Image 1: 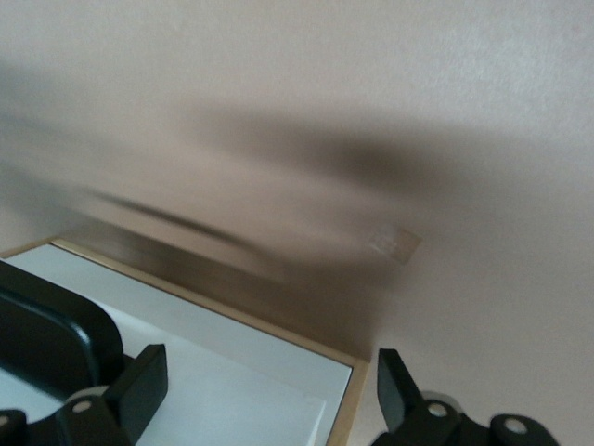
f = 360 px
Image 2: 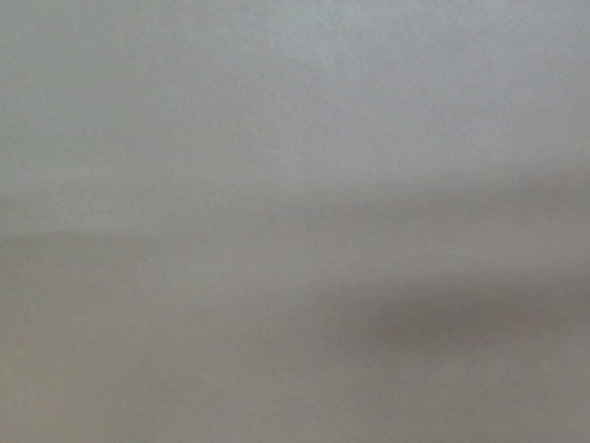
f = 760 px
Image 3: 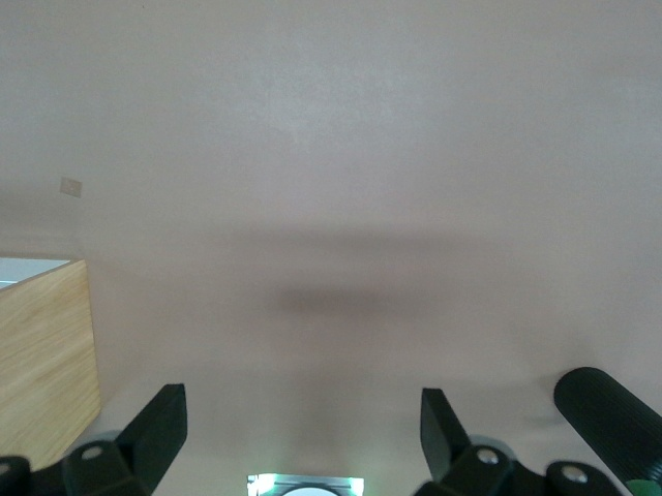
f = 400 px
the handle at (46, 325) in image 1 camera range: 7.0 in
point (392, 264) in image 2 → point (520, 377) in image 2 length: 5.2 in
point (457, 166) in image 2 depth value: 21.4 in
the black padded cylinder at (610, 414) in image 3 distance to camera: 21.2 in
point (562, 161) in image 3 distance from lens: 21.6 in
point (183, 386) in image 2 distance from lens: 24.6 in
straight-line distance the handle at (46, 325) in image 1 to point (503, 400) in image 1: 11.3 in
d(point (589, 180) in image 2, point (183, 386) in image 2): 13.8 in
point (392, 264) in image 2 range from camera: 22.5 in
